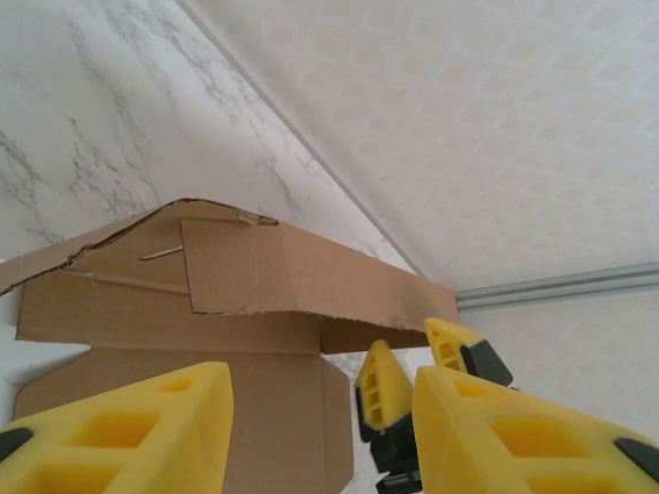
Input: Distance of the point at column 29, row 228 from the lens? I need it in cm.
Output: 28.0 centimetres
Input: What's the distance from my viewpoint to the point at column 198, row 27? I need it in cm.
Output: 45.3 centimetres
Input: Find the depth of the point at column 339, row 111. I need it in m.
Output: 0.560 metres
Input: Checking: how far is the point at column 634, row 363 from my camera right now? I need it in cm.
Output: 71.6 centimetres
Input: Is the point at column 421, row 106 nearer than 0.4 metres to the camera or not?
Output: no
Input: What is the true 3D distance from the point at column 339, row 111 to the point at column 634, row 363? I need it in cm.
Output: 60.2 centimetres
